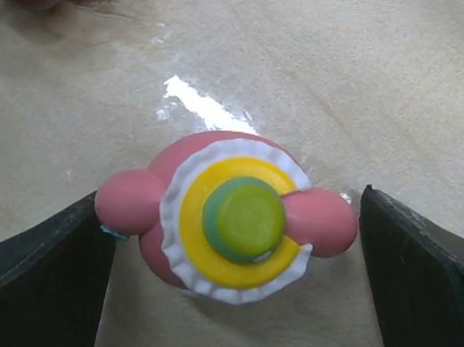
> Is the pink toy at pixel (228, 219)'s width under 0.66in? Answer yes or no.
No
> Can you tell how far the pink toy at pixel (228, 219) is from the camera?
The camera is separated from the pink toy at pixel (228, 219) by 9.4cm.
